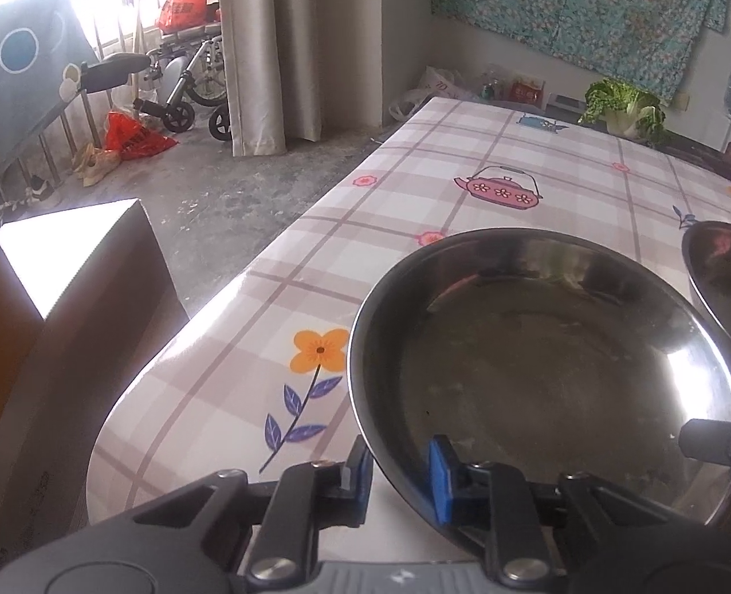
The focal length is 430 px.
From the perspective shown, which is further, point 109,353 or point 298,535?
point 109,353

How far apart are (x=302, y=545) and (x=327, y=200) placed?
0.30m

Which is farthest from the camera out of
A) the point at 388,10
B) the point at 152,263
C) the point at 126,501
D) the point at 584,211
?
the point at 388,10

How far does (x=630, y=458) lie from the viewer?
148 mm

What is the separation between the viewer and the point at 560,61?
167.0 cm

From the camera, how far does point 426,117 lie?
48.8cm

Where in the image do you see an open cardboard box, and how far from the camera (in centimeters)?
(82, 298), 44.1 centimeters

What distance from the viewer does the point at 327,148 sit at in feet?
5.11

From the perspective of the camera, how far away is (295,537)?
0.215 feet

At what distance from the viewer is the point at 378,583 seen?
0.173ft

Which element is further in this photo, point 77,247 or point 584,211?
point 77,247

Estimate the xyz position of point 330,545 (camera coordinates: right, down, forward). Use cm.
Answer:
(-1.5, 9.6, 14.6)

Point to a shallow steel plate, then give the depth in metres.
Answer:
(541, 367), 0.176 metres

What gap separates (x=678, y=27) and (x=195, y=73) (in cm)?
212.4

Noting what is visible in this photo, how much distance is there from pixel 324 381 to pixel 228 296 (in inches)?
3.64

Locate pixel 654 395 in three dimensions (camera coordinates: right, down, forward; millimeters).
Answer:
(135, 43, 163)

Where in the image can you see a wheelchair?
(191,86)

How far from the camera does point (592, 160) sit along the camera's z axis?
1.334 feet

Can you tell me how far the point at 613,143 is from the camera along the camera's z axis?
0.46 m

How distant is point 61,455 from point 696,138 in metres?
2.49

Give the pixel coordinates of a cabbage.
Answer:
(624, 106)

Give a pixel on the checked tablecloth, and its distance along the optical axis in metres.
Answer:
(455, 144), 0.422 metres
